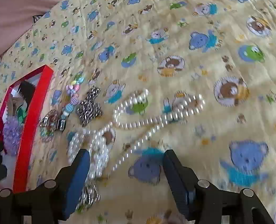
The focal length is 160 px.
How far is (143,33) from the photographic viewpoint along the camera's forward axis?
223mm

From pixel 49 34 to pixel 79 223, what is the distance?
47.7 cm

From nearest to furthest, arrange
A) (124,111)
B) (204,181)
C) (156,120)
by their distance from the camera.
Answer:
(204,181)
(156,120)
(124,111)

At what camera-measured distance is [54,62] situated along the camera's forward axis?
35.2 cm

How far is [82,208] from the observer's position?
0.135m

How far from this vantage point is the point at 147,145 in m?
0.138

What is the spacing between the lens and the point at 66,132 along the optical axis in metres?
0.221

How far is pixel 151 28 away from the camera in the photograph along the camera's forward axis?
21.8 centimetres

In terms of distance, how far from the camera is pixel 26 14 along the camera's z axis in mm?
405

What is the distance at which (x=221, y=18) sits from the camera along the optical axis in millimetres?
157

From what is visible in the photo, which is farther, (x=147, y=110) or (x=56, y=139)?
(x=56, y=139)

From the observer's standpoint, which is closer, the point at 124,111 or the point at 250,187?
the point at 250,187

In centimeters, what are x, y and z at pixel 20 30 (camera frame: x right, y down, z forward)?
(-44.4, -31.8, 44.5)

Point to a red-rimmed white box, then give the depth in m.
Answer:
[33, 111], 0.273 m

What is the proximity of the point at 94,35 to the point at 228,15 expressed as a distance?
0.258 meters

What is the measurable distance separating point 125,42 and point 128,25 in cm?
4.3

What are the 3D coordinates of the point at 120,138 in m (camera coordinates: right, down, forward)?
(-0.017, 0.026, 0.157)

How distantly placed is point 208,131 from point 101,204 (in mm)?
112
